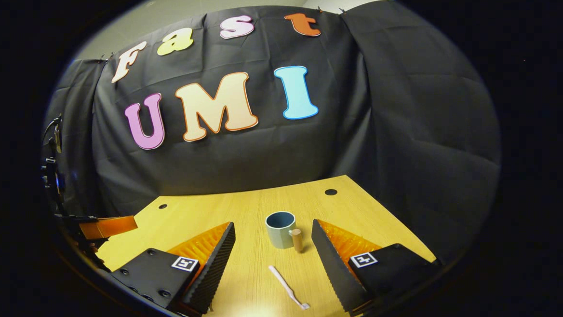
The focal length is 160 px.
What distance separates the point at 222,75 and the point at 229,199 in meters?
0.646

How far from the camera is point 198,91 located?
549 millimetres

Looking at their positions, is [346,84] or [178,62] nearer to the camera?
[178,62]

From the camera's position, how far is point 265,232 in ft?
1.389

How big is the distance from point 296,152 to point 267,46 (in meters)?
0.650

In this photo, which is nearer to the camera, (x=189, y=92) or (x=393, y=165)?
(x=189, y=92)

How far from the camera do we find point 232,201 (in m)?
0.631

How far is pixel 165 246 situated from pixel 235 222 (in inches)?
11.26

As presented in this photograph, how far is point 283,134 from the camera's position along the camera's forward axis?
70.0 centimetres

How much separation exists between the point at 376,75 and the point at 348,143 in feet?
1.672

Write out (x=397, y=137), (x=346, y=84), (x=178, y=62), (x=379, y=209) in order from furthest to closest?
(x=346, y=84)
(x=397, y=137)
(x=178, y=62)
(x=379, y=209)

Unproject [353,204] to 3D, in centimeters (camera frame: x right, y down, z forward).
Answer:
(25.5, 18.3, 48.5)

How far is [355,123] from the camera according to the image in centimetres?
76.1

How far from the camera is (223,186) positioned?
2.324ft

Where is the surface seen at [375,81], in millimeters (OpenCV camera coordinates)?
(563, -503, 675)

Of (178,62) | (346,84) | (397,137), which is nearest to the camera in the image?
(178,62)

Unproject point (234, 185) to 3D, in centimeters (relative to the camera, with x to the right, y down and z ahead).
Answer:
(-22.9, 15.0, 71.7)

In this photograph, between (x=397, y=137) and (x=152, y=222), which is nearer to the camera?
(x=152, y=222)

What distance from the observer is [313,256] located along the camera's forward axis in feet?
0.990

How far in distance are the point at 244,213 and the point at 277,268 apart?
0.293 meters

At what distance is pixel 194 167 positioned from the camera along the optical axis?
0.655 metres

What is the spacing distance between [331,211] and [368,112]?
677mm

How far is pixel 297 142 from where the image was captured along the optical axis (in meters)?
0.717
